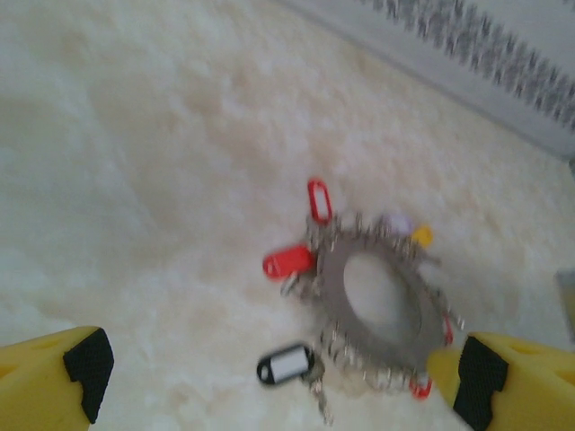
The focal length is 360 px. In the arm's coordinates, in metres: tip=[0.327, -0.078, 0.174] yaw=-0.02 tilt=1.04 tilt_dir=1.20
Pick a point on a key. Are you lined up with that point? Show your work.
Key: pixel (312, 377)
Spot straight below the gripper: (150, 378)
Offset right in the image ~ 0.119 m
Offset up in the image ~ 0.005 m
Image right, in the arm's axes = (cos(yaw), sin(yaw)) = (cos(-0.02), sin(-0.02)) = (1.000, -0.020)
Image up, in the arm's axes = (-sin(yaw), cos(yaw)) = (0.020, 1.000)
Move = offset right * image right + offset up * image up = 0.119 * (1.000, -0.020) + 0.005 * (0.020, 1.000) = (0.119, 0.003) m
Goal = tip + move = (0.327, -0.078) + (0.119, 0.003) = (0.446, -0.075) m
Length of the move = sqrt(0.119**2 + 0.003**2) = 0.119 m
Lined up (within 0.02 m)? 0.119 >= 0.02, so no
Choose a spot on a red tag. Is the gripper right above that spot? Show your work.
Red tag: pixel (296, 259)
Spot straight below the gripper: (150, 378)
Offset right in the image ~ 0.102 m
Offset up in the image ~ 0.096 m
Image right, in the arm's axes = (cos(yaw), sin(yaw)) = (cos(-0.02), sin(-0.02)) = (1.000, -0.020)
Image up, in the arm's axes = (-sin(yaw), cos(yaw)) = (0.020, 1.000)
Move = offset right * image right + offset up * image up = 0.102 * (1.000, -0.020) + 0.096 * (0.020, 1.000) = (0.104, 0.094) m
Goal = tip + move = (0.327, -0.078) + (0.104, 0.094) = (0.431, 0.016) m
Length of the move = sqrt(0.104**2 + 0.094**2) = 0.140 m
Lined up (within 0.02 m)? 0.140 >= 0.02, so no
